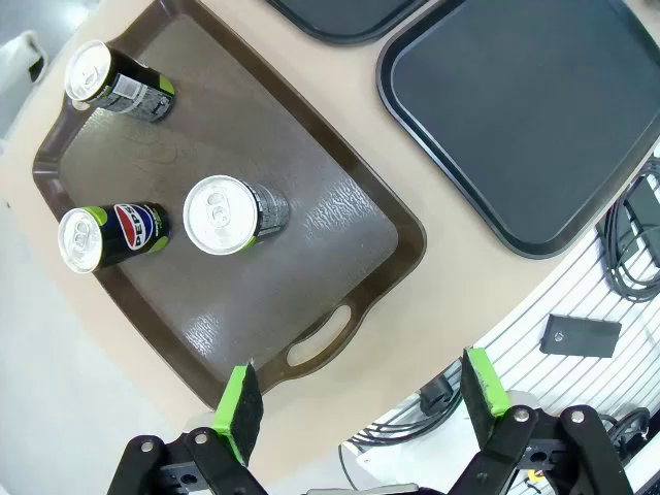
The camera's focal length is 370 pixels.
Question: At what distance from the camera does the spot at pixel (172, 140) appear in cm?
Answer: About 34.6 cm.

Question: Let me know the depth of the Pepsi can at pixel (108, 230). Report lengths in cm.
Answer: About 25.6 cm.

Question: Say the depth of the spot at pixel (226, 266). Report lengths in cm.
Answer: About 36.2 cm.

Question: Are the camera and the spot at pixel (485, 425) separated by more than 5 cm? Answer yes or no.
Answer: Yes.

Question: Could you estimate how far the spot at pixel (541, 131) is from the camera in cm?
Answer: About 31.7 cm.

